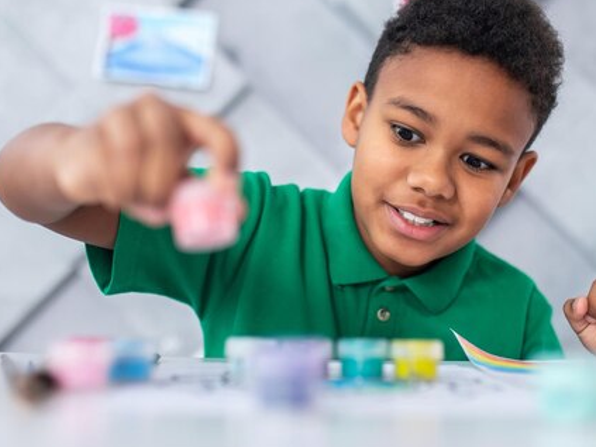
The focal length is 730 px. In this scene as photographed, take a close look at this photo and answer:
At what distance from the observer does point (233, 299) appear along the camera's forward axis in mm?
641

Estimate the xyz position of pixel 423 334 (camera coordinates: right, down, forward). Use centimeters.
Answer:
(11, 9, 62)

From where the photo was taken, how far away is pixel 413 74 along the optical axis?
0.63 m

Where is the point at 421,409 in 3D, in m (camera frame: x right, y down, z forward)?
(0.05, 0.07, 0.27)

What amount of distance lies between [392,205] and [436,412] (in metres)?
0.38

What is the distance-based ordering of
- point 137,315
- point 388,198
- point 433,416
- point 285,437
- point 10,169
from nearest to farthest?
point 285,437 → point 433,416 → point 10,169 → point 388,198 → point 137,315

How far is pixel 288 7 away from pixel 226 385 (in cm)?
82

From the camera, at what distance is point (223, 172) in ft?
0.85

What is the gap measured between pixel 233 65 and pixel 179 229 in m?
0.80

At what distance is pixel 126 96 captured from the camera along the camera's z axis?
101 centimetres

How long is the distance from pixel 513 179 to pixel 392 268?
151 mm

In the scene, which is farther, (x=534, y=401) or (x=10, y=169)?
(x=10, y=169)

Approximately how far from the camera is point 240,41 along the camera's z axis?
1.03m

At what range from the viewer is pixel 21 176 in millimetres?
433

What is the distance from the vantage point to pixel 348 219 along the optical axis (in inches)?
26.6

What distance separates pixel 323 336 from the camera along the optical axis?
24.9 inches

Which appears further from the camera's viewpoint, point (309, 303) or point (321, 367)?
point (309, 303)

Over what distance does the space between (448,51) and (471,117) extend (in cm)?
7

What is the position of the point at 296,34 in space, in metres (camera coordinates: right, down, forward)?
(0.00, -0.26, 1.03)

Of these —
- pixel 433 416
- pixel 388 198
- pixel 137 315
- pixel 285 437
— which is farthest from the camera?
pixel 137 315

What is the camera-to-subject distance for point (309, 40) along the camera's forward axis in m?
1.03

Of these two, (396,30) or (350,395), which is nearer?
(350,395)

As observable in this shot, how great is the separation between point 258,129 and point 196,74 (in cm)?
11
